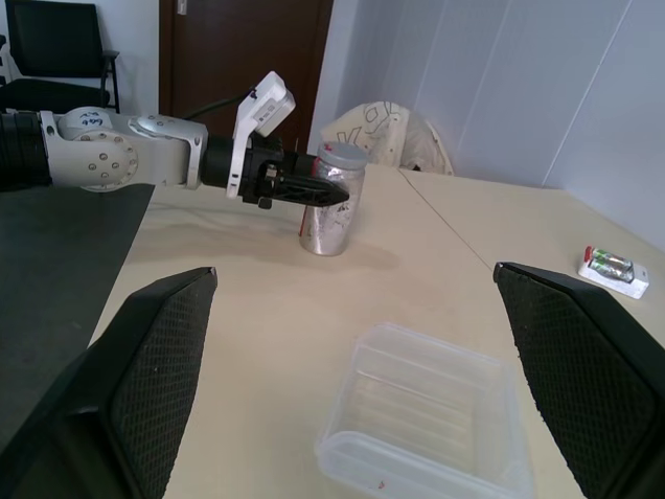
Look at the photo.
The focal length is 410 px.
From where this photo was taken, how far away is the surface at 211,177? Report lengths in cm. Estimated at 38.0 centimeters.
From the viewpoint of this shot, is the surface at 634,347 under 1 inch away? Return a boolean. False
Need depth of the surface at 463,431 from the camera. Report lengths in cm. Estimated at 27.8 centimeters.
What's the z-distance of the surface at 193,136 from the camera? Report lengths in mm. It's about 363 millimeters away.
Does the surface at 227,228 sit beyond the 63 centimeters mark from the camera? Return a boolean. False
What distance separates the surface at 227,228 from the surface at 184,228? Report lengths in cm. 4.5 centimeters or so.
